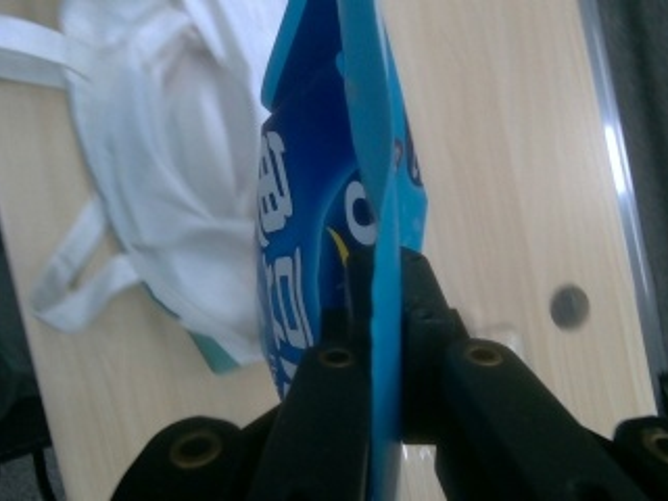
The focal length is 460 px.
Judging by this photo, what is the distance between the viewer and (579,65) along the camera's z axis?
1.597ft

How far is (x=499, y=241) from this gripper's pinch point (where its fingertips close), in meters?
0.393

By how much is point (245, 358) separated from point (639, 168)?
1323mm

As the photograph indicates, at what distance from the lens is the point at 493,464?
0.054 meters

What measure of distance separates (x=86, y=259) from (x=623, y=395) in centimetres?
56.8

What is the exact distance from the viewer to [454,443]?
2.71 inches

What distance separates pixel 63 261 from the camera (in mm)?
391

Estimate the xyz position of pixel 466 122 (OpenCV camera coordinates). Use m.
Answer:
(0.136, -0.132, 0.462)

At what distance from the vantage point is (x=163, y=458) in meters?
0.054

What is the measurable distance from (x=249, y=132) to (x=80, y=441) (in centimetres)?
30.9

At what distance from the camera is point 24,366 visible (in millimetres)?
429

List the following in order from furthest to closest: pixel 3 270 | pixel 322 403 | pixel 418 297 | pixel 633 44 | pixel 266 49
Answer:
pixel 633 44 > pixel 3 270 > pixel 266 49 > pixel 418 297 > pixel 322 403

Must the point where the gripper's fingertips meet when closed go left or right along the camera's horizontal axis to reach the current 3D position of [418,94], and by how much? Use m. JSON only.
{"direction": "right", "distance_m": 0.074}

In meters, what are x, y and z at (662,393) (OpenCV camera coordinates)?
(0.920, 0.400, 1.248)

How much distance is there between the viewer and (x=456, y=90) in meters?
0.460

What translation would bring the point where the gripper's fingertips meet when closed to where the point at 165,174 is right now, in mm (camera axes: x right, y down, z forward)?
(-133, -62, 220)

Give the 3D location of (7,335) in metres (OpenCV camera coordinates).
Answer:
(-0.307, 0.079, 0.427)

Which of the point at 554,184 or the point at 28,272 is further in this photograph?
the point at 554,184

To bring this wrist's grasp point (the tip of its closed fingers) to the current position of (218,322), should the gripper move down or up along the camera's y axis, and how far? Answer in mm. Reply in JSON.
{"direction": "down", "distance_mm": 55}

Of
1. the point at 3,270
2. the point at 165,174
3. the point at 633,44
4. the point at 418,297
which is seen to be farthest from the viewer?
the point at 633,44

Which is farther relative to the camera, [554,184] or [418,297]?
[554,184]

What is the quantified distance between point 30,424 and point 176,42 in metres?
0.429

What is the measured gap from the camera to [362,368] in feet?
0.228

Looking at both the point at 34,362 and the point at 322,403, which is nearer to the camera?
the point at 322,403

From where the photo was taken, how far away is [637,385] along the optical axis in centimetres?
50.2

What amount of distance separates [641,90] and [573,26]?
3.303 ft

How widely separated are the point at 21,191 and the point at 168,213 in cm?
14.4
